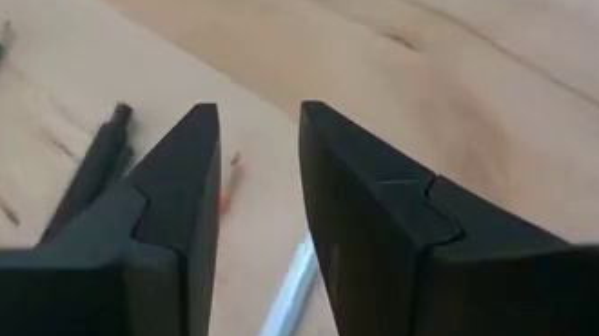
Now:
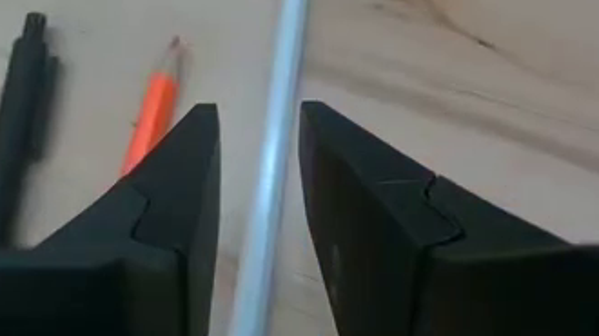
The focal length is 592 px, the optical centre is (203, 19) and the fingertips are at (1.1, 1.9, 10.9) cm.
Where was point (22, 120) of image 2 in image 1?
[89, 193]
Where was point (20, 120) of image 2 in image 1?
[88, 192]
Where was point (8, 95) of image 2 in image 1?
[84, 168]
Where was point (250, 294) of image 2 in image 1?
out of view
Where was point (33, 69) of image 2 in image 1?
[110, 152]
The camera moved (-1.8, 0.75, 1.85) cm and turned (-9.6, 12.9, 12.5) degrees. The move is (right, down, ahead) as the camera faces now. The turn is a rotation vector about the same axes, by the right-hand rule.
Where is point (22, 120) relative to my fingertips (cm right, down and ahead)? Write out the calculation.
Same point in image 1: (89, 193)
Lens distortion: small
Corrected for the turn = (89, 193) rotated by (9.6, -12.9, -12.5) degrees = (-18, 133)
Parallax in x = -18 - 22 = -40 px
Pixels from centre = -18 - 203 = -221 px
Depth = (focal length * move right - pixels from centre * move ahead) / parallax = (592 * (-1.8) - (-221) * 1.85) / (-40) = (-1065.6 - (-408.85)) / (-40) = -656.75 / (-40) = 16.4 cm
Right of the camera = (x - centre x) * depth / focal length = (22 - 203) * 16.4 / 592 = -5.0 cm
Down from the camera = (y - centre y) * depth / focal length = (120 - 19) * 16.4 / 592 = 2.8 cm
Offset = (right, down, depth) - fingertips = (-5.0, 2.8, 16.4) - (1.1, 1.9, 10.9) = (-6.1, 0.9, 5.5) cm
Between the fingers? no
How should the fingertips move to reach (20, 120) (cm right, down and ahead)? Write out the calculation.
Same point in image 1: (88, 192)
Lens distortion: small
Corrected for the turn = (88, 192) rotated by (9.6, -12.9, -12.5) degrees = (-19, 132)
Parallax in x = -19 - 20 = -39 px
Pixels from centre = -19 - 203 = -222 px
Depth = (focal length * move right - pixels from centre * move ahead) / parallax = (592 * (-1.8) - (-222) * 1.85) / (-39) = (-1065.6 - (-410.7)) / (-39) = -654.9 / (-39) = 16.8 cm
Right of the camera = (x - centre x) * depth / focal length = (20 - 203) * 16.8 / 592 = -5.2 cm
Down from the camera = (y - centre y) * depth / focal length = (120 - 19) * 16.8 / 592 = 2.9 cm
Offset = (right, down, depth) - fingertips = (-5.2, 2.9, 16.8) - (1.1, 1.9, 10.9) = (-6.3, 1.0, 5.9) cm
Between the fingers? no
